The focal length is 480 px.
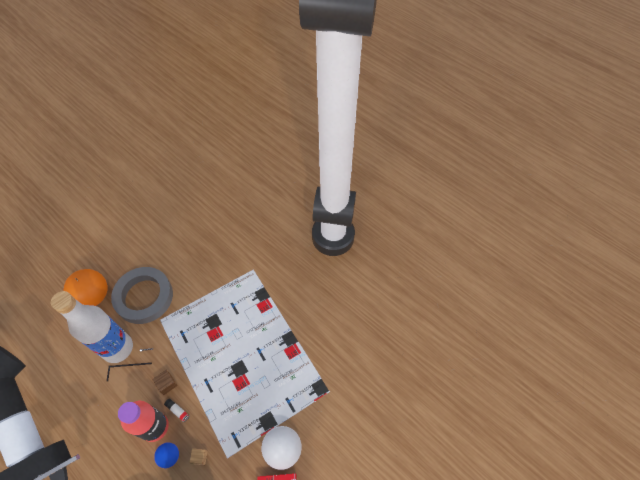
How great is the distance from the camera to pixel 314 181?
111.9 cm

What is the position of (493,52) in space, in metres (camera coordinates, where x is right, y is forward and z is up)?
(0.494, 1.352, 0.534)

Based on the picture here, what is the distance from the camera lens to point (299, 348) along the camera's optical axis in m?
0.92

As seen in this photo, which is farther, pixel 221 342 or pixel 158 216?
pixel 158 216

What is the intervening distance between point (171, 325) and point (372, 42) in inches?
38.06

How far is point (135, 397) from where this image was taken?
0.87 meters

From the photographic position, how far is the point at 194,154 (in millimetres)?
1160

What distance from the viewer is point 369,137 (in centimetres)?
118.9

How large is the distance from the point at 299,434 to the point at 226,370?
179 mm

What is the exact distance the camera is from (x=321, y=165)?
0.78 metres

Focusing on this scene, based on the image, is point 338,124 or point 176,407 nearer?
point 338,124

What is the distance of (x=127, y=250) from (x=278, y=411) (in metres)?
0.47

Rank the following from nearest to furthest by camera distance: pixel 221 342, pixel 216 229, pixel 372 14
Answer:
pixel 372 14
pixel 221 342
pixel 216 229

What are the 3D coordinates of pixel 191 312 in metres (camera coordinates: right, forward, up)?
(-0.258, 0.952, -0.145)

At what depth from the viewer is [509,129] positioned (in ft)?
3.95

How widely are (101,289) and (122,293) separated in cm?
4.1

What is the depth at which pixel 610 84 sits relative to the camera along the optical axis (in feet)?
4.22
